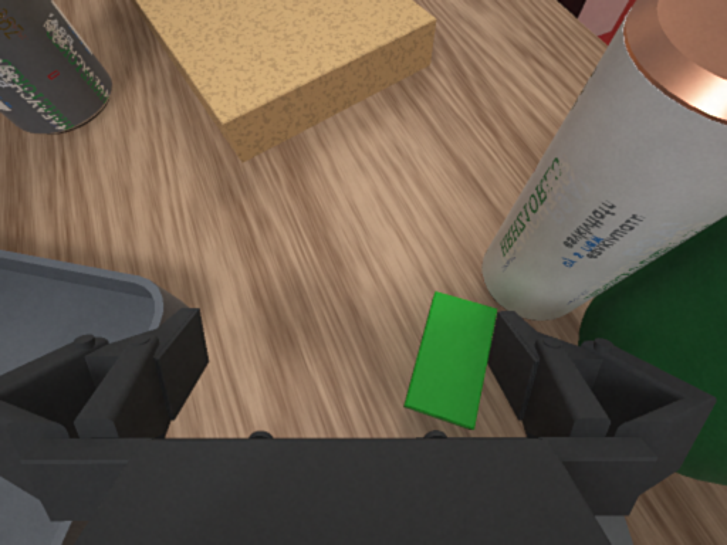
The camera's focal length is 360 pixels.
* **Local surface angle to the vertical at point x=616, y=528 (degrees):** 90°
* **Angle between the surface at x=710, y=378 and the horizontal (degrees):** 90°
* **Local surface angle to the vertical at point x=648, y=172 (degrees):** 0°
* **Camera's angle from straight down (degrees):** 24°
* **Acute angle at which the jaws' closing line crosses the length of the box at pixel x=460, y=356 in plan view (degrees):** 72°
